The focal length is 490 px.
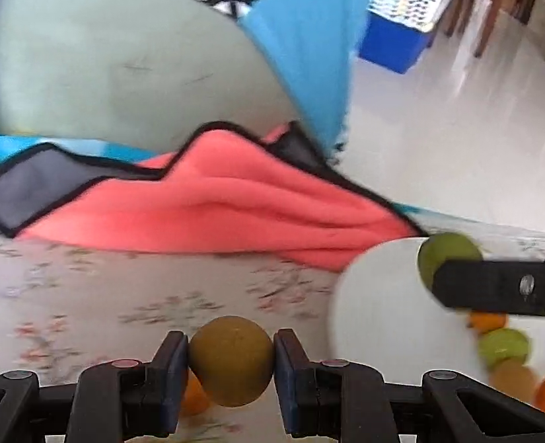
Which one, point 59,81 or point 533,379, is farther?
point 59,81

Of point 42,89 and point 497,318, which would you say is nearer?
point 497,318

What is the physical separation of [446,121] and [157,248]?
53.88 inches

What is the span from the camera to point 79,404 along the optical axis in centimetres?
8.4

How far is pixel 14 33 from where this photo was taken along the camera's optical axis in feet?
1.18

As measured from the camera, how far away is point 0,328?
0.23m

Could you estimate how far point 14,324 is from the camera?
240mm

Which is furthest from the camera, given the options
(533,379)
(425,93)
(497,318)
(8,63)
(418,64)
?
(418,64)

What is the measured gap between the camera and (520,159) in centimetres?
141.0

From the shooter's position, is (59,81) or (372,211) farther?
(59,81)

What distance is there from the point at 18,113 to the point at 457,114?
1456 mm

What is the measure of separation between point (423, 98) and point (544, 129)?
58.7 cm

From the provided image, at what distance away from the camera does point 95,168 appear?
0.32 metres

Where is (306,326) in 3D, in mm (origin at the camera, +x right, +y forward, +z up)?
(21, 291, -63)

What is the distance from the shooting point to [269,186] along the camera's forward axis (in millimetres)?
335

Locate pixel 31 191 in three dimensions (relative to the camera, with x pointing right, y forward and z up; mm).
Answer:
(-160, 302, 20)

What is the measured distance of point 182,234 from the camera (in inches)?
12.32

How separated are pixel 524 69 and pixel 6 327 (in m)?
2.86

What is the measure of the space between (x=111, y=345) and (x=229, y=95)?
0.22 meters

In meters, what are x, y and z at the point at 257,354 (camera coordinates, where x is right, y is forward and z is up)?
(-0.004, 0.147, -0.040)

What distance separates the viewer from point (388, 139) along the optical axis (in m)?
1.26

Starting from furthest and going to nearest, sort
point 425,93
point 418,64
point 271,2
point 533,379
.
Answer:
point 418,64 → point 425,93 → point 271,2 → point 533,379

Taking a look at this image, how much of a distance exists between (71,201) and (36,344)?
8.8 centimetres
